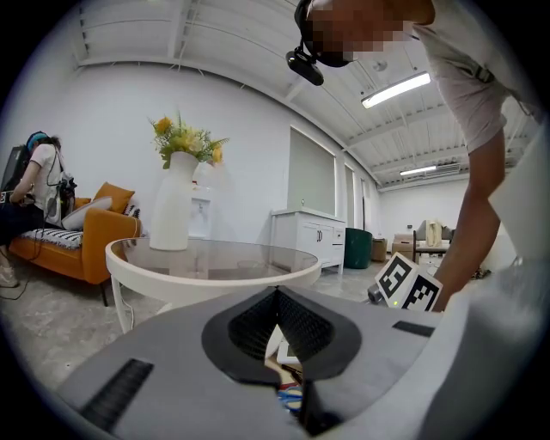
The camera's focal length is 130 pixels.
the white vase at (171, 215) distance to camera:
0.244 m
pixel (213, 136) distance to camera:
1.316 m
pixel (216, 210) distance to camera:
1.307 m
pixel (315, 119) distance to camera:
2.125 m
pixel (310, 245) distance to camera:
1.359 m
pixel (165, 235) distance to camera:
0.233 m
